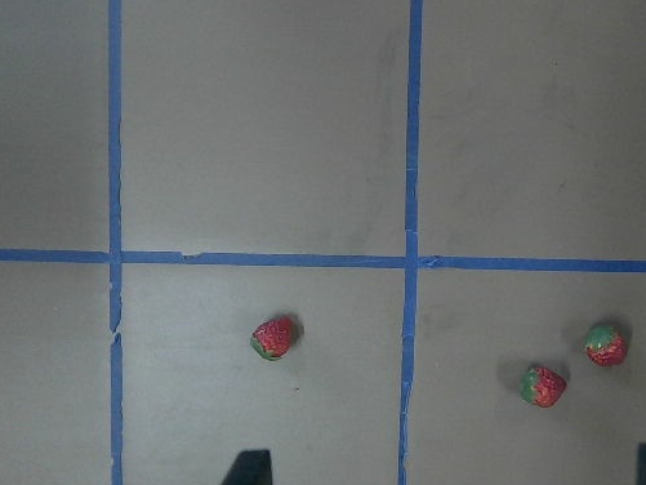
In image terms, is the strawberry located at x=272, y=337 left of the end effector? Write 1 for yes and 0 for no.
1
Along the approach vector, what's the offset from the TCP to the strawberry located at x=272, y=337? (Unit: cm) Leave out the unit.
30.6
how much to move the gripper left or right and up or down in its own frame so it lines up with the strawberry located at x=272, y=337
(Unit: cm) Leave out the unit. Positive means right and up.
[-12.0, -4.6]
